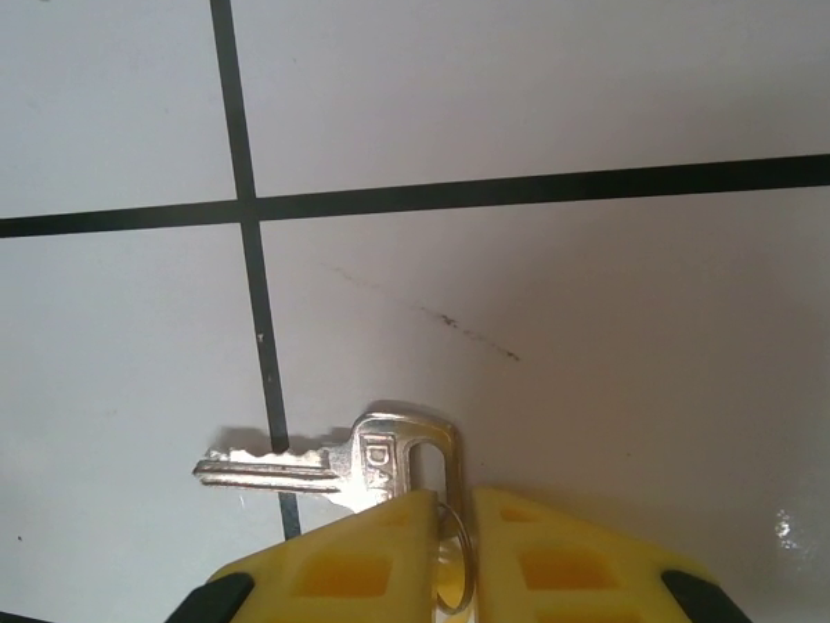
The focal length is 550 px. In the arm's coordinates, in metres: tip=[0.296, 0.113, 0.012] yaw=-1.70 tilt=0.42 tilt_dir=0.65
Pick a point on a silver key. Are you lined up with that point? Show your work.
Silver key: pixel (364, 471)
Where the gripper would land: (457, 511)
Offset right in the picture ≈ -0.018 m
Offset up in the picture ≈ 0.005 m
Picture right, in the arm's axes = (cos(yaw), sin(yaw)) = (cos(-1.70), sin(-1.70)) = (-0.129, -0.992)
Picture up, in the arm's axes = (-sin(yaw), cos(yaw)) = (0.992, -0.129)
Move = offset right × picture right + offset up × picture up = -0.018 × (-0.129, -0.992) + 0.005 × (0.992, -0.129) = (0.007, 0.017) m
Target = tip + move = (0.296, 0.113) + (0.007, 0.017) = (0.303, 0.130) m
Length of the move = √(0.007² + 0.017²) = 0.018 m
Lined up (within 0.02 m)? 0.018 < 0.02, so yes
